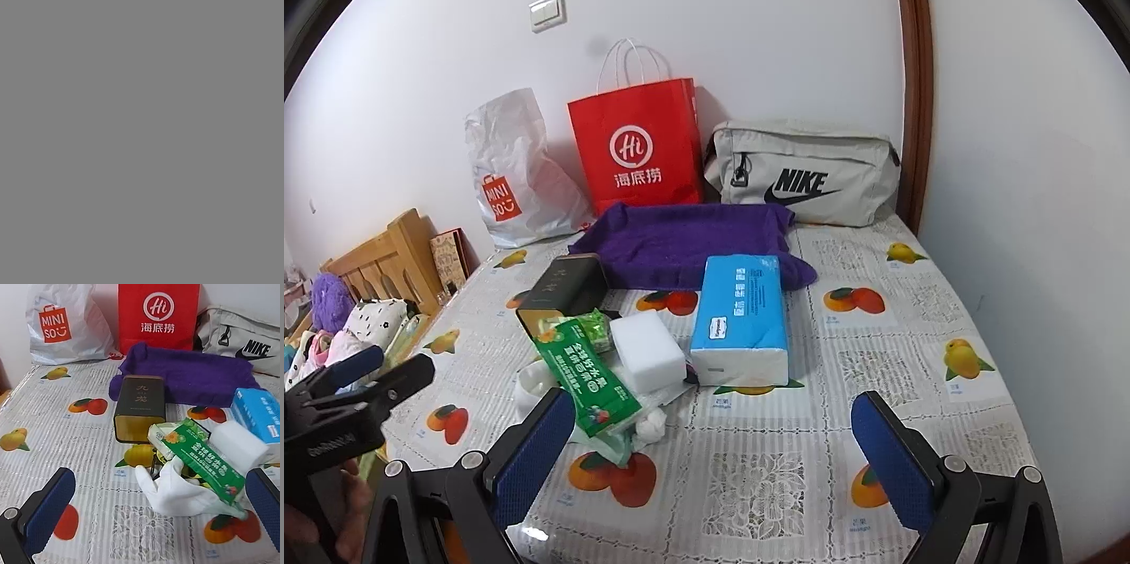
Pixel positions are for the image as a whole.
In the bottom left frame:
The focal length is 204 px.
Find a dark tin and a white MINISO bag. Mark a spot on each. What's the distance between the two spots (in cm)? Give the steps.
Dark tin: pixel (139, 408), depth ~ 31.1 cm
White MINISO bag: pixel (64, 313), depth ~ 41.6 cm
Difference across the image ~ 30.9 cm
Depth difference = 41.6 - 31.1 = 10.5 cm
Total distance = sqrt(difference across the image**2 + depth difference**2) = sqrt(30.9**2 + 10.5**2) = 32.6 cm
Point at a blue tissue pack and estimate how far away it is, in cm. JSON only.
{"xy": [263, 420], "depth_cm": 32.2}
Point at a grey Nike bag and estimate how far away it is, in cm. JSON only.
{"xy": [250, 343], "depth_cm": 55.1}
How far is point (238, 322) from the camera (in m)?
0.541
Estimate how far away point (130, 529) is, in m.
0.223
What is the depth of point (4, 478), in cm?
24.0
